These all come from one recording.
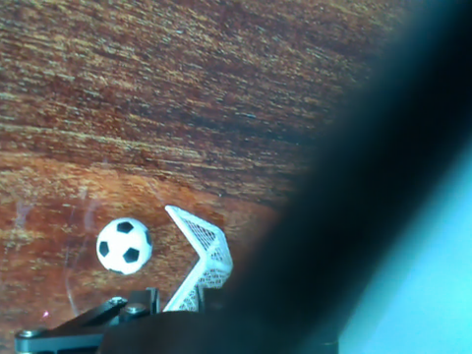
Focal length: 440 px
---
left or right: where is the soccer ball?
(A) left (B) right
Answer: A
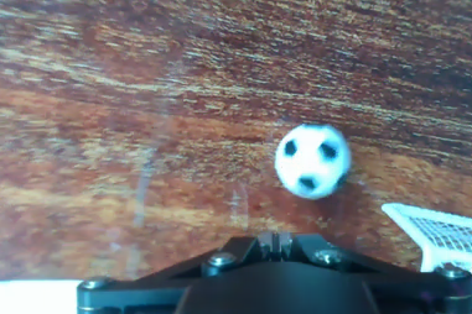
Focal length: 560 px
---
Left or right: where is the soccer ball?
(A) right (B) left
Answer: A
